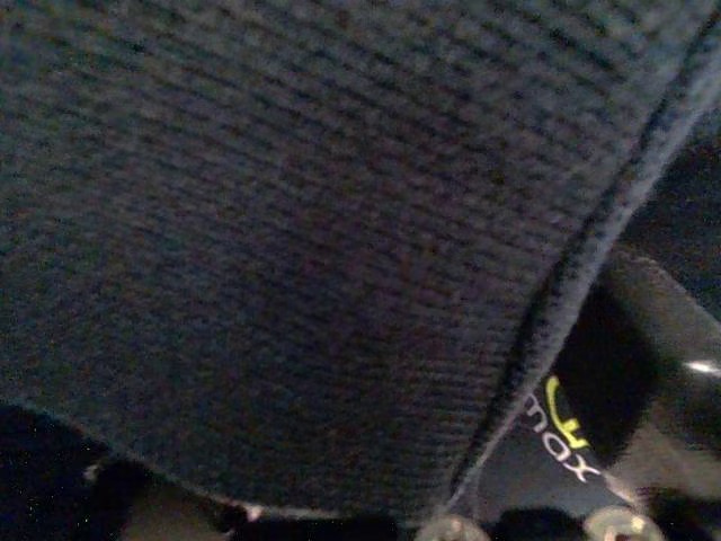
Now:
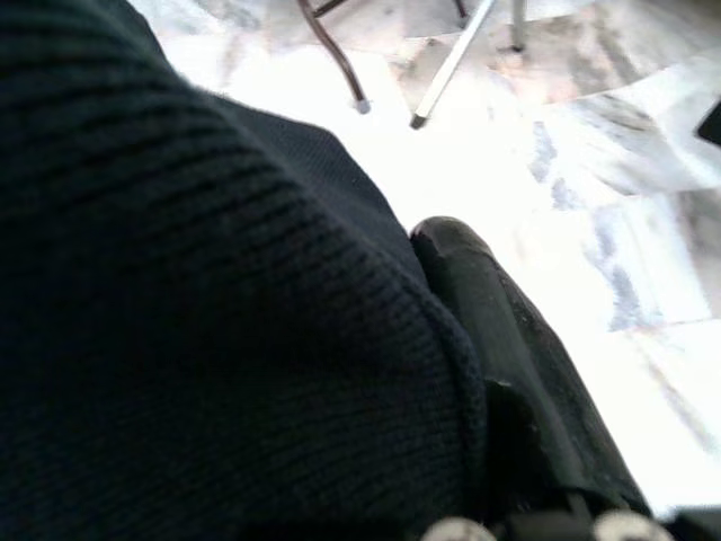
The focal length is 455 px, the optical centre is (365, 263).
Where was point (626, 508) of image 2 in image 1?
on the gripper
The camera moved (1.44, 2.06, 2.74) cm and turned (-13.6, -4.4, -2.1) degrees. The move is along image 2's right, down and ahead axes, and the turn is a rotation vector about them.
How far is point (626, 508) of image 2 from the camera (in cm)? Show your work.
Same point in image 1: it moves with the camera, so can't triangulate
Depth ≈ 6.6 cm
